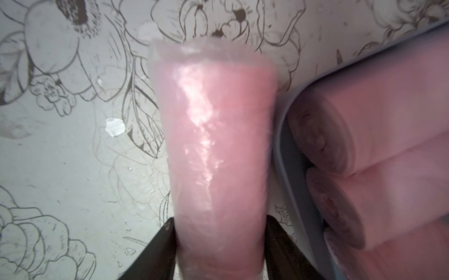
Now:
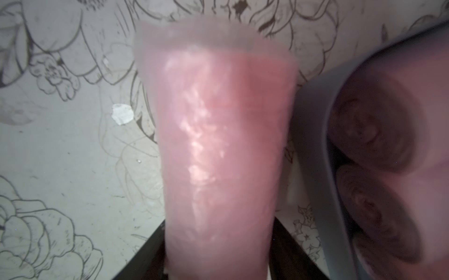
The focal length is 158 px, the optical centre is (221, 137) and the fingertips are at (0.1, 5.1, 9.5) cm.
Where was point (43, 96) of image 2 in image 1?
[42, 112]
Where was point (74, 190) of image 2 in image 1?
[69, 197]
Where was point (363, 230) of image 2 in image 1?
[329, 224]
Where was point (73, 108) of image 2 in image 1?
[70, 122]
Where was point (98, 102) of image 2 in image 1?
[93, 117]
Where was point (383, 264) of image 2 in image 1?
[344, 253]
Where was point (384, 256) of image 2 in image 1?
[344, 246]
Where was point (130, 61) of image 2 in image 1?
[121, 80]
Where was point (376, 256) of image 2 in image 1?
[339, 247]
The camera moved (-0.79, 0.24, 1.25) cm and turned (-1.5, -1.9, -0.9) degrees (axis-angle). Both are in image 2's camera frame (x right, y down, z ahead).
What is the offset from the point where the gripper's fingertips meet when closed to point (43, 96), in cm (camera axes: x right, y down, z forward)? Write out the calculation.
Same point in image 1: (42, 112)
Lens distortion: small
Corrected for the turn = (42, 112) rotated by (1.5, 1.9, 0.9) degrees = (53, 106)
Parallax in x = 53 - 43 = 10 px
Pixels from centre = 53 - 221 = -168 px
Depth = (focal length * move right - pixels from centre * move ahead) / parallax = (158 * (-0.79) - (-168) * 1.25) / 10 = (-124.82 - (-210)) / 10 = 85.18 / 10 = 8.5 cm
Right of the camera = (x - centre x) * depth / focal length = (43 - 221) * 8.5 / 158 = -9.6 cm
Down from the camera = (y - centre y) * depth / focal length = (96 - 137) * 8.5 / 158 = -2.2 cm
From the fingertips = (right, down, depth) - fingertips = (-9.6, -2.2, 8.5) - (0.1, 5.1, 9.5) = (-9.7, -7.3, -1.0) cm
Would closing now pinch that exact spot? no
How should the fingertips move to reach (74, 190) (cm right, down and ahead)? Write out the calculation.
Same point in image 1: (69, 197)
Lens distortion: small
Corrected for the turn = (69, 197) rotated by (1.5, 1.9, 0.9) degrees = (79, 188)
Parallax in x = 79 - 74 = 5 px, too small to triangulate
Depth by eye ~ 9.8 cm
Right of the camera ~ -9.2 cm
Down from the camera ~ 3.0 cm
From the fingertips = (right, down, depth) - fingertips = (-9.2, 3.0, 9.8) - (0.1, 5.1, 9.5) = (-9.3, -2.1, 0.3) cm
Would closing now pinch that exact spot? no
